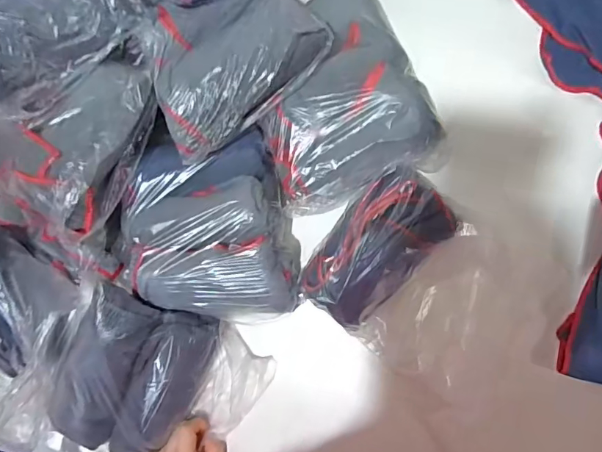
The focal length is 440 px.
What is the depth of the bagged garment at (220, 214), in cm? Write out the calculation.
Edge pixels: (250, 129), (249, 322)
Real size: about 21.4 cm
Size in pixels = sqrt((250 - 249)^2 + (322 - 129)^2) = 193 px
Depth = focal length * real size / size in pixels = 440 * 21.4 / 193 = 48.8 cm
